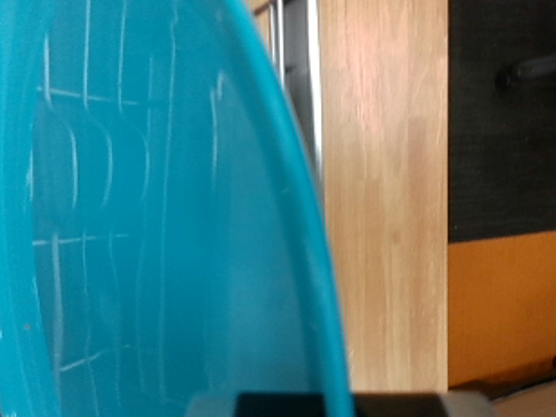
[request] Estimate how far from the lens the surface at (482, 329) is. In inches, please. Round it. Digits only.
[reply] 57
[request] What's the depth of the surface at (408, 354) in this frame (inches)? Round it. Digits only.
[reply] 19
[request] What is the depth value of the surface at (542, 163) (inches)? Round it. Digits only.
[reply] 57
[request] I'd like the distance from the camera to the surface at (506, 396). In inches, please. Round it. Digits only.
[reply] 52
